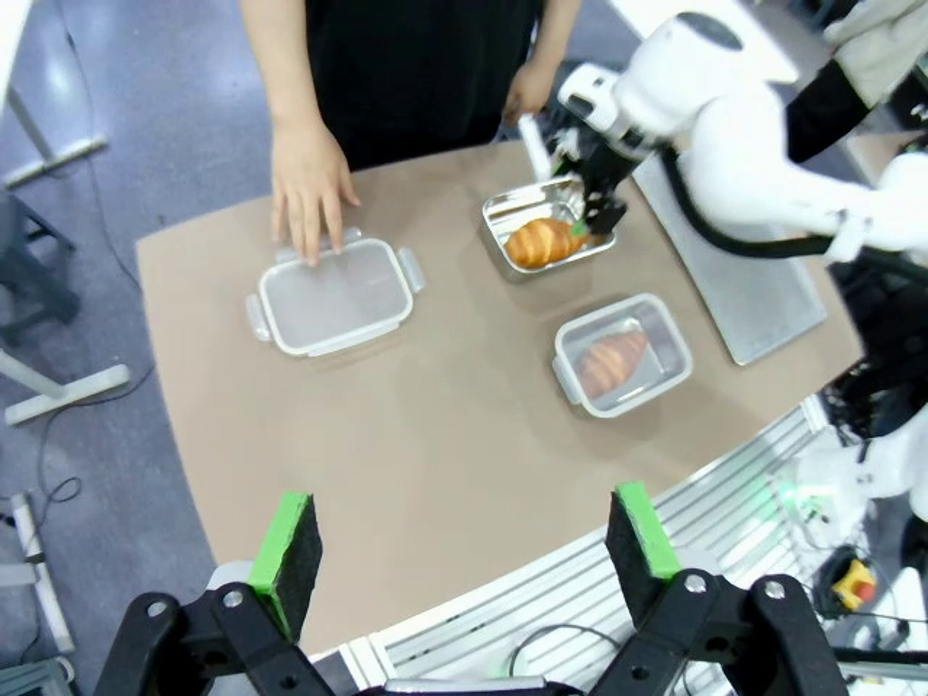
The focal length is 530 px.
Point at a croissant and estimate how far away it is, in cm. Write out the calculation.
Pixel: (543, 242)
Edge pixels: (537, 220), (553, 262)
Size in pixels = √((553 - 537)² + (262 - 220)²) = 45 px
Real size ≈ 6.4 cm
Distance = focal length × real size / size in pixels = 530 × 6.4 / 45 = 75.4 cm
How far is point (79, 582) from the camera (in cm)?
114.2
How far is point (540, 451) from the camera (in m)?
0.669
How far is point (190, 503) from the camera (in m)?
1.303
